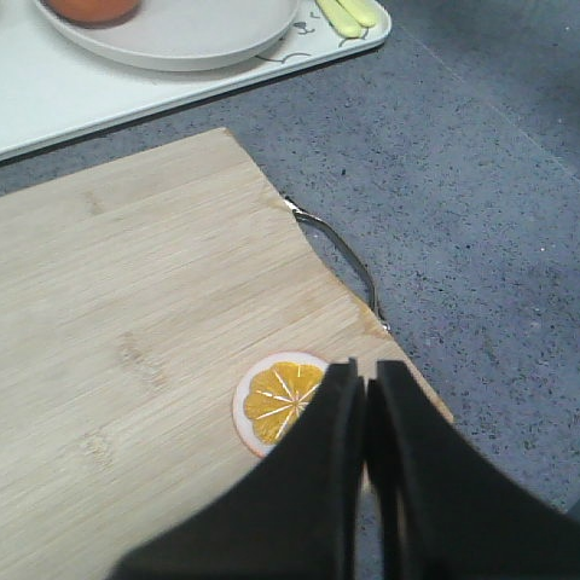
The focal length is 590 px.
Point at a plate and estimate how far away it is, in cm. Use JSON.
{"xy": [169, 35], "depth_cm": 45.4}
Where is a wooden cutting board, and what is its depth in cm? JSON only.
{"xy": [143, 277], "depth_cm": 31.7}
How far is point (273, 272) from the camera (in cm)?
33.4
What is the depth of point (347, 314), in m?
0.326
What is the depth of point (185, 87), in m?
0.423
